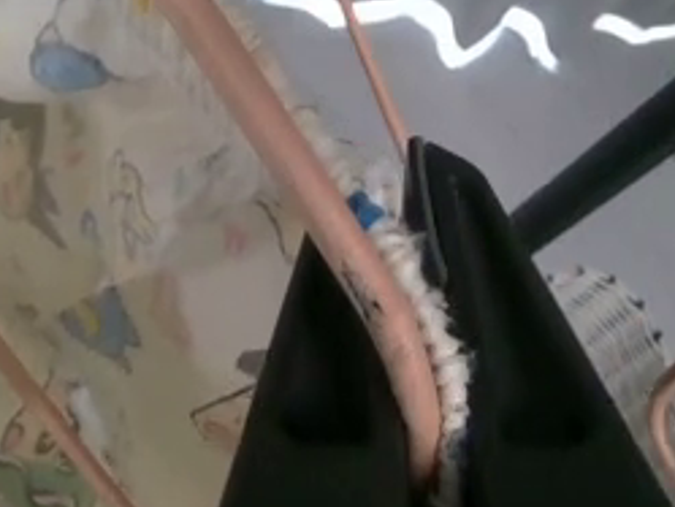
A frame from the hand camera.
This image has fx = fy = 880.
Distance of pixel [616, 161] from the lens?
34 cm
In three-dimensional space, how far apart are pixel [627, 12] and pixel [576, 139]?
26 cm
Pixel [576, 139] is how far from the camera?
154 cm
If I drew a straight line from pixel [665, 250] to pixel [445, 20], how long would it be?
54 cm
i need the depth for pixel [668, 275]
149 cm
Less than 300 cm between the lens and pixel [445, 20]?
yes
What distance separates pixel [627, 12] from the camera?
157 cm
